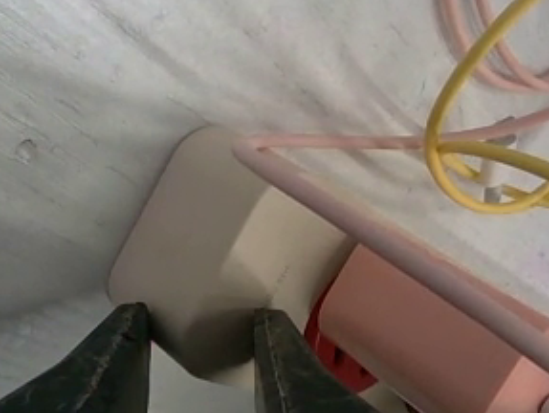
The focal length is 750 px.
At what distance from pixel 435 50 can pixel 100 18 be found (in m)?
0.095

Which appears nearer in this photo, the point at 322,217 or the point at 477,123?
the point at 322,217

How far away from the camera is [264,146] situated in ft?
0.556

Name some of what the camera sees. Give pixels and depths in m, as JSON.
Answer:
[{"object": "pink plug", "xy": [454, 358], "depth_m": 0.138}]

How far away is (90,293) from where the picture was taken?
155 mm

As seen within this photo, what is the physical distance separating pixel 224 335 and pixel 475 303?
4.7 cm

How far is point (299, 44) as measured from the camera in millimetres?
167

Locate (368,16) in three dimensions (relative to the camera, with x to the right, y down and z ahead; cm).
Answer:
(2.1, -4.4, 17.7)

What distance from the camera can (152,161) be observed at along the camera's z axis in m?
0.153

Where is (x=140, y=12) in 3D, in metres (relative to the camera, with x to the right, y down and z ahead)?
(-0.025, -0.036, 0.140)

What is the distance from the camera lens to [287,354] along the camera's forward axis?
0.372 ft

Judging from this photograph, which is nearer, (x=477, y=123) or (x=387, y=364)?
(x=387, y=364)

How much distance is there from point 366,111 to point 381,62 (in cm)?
1.2

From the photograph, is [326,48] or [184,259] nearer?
[184,259]

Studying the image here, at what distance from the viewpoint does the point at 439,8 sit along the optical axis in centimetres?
19.2

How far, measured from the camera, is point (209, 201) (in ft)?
0.474

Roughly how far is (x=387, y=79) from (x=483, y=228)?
7.5cm

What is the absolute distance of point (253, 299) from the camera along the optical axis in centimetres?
14.6
